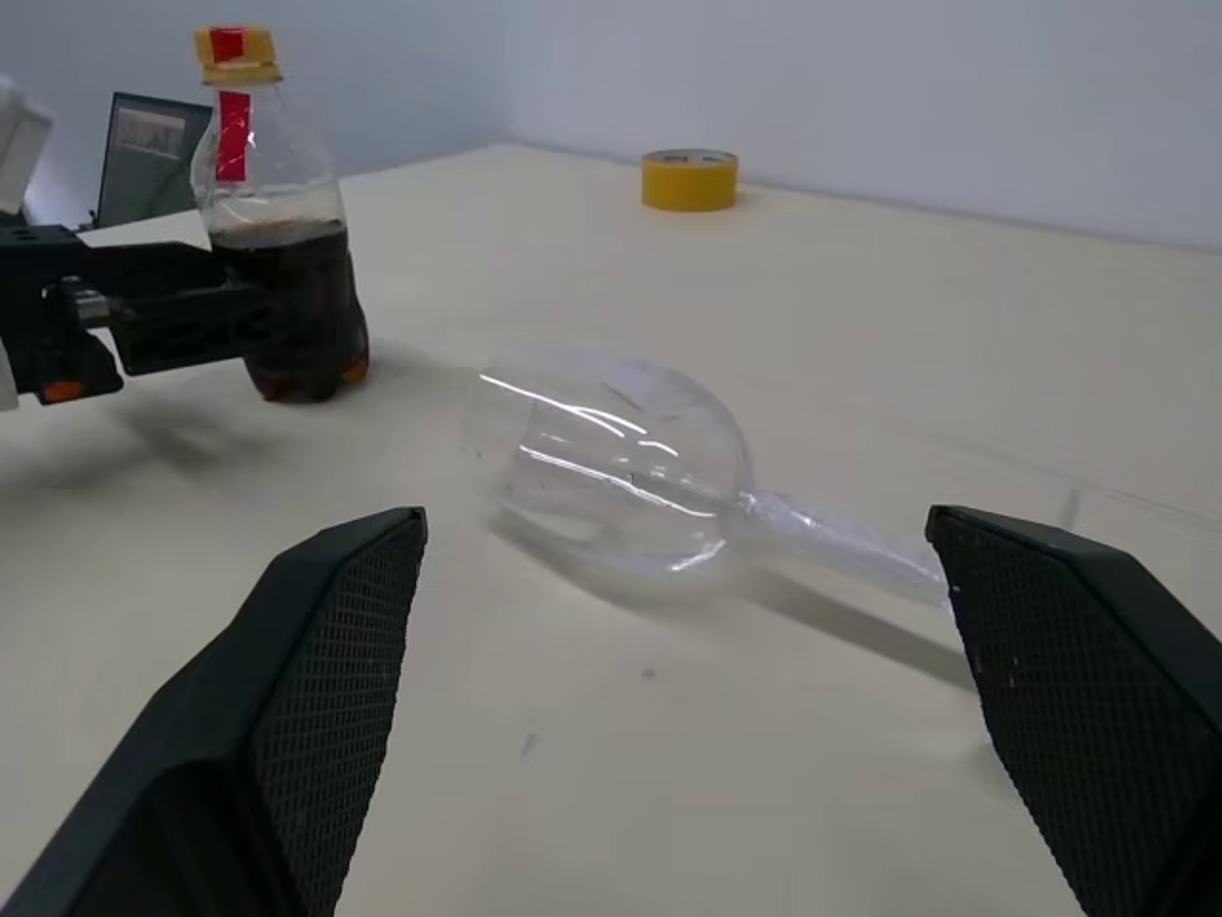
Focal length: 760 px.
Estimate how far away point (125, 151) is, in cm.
95.2
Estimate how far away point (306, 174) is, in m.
0.34
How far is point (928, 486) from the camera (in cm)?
32.9
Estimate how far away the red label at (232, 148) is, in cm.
30.2
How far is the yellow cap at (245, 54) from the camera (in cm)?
29.0
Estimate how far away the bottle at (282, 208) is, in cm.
33.5
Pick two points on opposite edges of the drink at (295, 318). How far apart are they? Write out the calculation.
Physical span ≈ 9.1 cm
Edge pixels: (276, 221), (312, 399)
Span in pixels = √((312 − 276)² + (399 − 221)²) = 182 px
